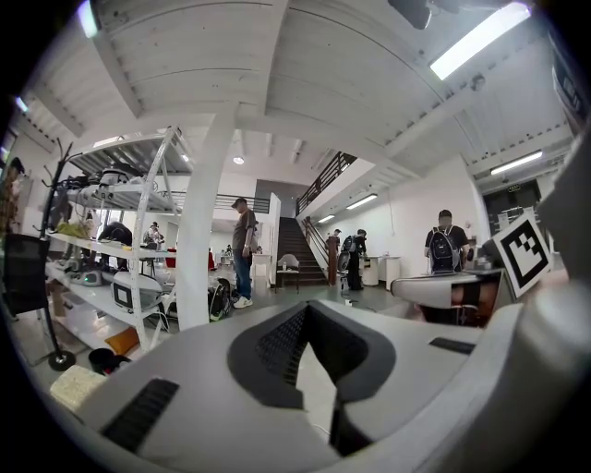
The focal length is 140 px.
**How much distance separates the camera from the spot at pixel (360, 202)? Use feet. Answer in a sentence.**
The spot at pixel (360, 202) appears at a camera distance of 10.9ft.

**The spot at pixel (356, 113) vs the spot at pixel (257, 162), which is nearer the lens? Answer in a sentence.**
Between the spot at pixel (356, 113) and the spot at pixel (257, 162), the one closer to the camera is the spot at pixel (356, 113).

**Say the depth of the spot at pixel (384, 277). Use feet. Answer in a sentence.**
By my estimate, the spot at pixel (384, 277) is 9.7ft from the camera.

**Please report the distance between the lens and the spot at pixel (246, 266). Use feet. Answer in a sentence.**
From the viewpoint of this photo, the spot at pixel (246, 266) is 6.0ft away.

**Please tell me the depth of the spot at pixel (231, 195) as seen from the camera. Use feet. Answer in a sentence.**
The photo places the spot at pixel (231, 195) at a depth of 19.2ft.

**How far does the spot at pixel (284, 113) lie from the point of view of this shot? Use feet. Answer in a sentence.**
The z-distance from the camera to the spot at pixel (284, 113) is 4.4ft.

**Work out how far the spot at pixel (284, 113) is from the spot at pixel (246, 266). Use feet. Answer in a sentence.**
The spot at pixel (284, 113) and the spot at pixel (246, 266) are 6.7ft apart.

